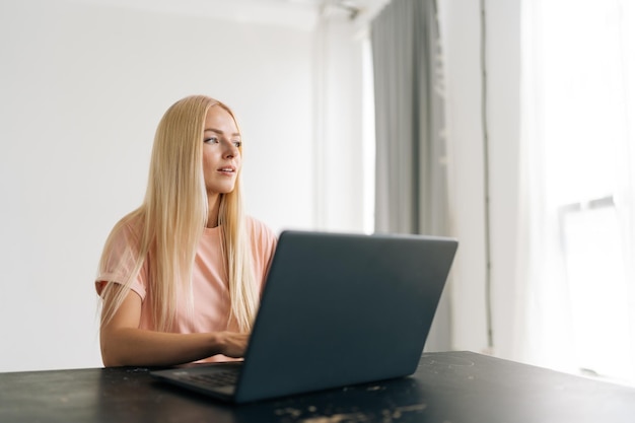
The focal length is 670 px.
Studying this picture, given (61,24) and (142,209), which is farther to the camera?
(61,24)

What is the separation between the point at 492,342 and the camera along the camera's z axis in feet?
9.20

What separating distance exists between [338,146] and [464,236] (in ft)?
5.45

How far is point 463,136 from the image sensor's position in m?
3.13

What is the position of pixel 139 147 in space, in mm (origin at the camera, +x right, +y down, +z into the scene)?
(-1093, -392, 4109)

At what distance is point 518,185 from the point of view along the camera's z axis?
2.61 meters

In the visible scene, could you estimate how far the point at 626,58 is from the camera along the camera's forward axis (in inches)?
79.7

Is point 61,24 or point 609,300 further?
point 61,24

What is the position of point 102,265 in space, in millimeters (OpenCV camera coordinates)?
(-492, 123, 1535)

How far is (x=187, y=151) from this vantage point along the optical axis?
1686 millimetres

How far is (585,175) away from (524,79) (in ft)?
1.60

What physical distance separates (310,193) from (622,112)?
2.63 meters

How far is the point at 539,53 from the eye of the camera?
250cm

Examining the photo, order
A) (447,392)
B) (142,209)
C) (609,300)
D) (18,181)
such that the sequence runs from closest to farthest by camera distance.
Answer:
(447,392) < (142,209) < (609,300) < (18,181)

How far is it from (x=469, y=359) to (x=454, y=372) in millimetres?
161

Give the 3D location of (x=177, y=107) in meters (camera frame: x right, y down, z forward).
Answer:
(-0.36, -0.27, 1.73)

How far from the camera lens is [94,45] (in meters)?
4.09

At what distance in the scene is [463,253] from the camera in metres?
3.07

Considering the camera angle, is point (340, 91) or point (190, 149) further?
point (340, 91)

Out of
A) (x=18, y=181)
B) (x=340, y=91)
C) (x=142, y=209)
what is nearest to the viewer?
(x=142, y=209)

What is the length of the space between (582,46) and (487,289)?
3.49 ft

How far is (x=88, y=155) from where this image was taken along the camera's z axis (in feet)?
13.2

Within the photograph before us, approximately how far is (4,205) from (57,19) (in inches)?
45.8
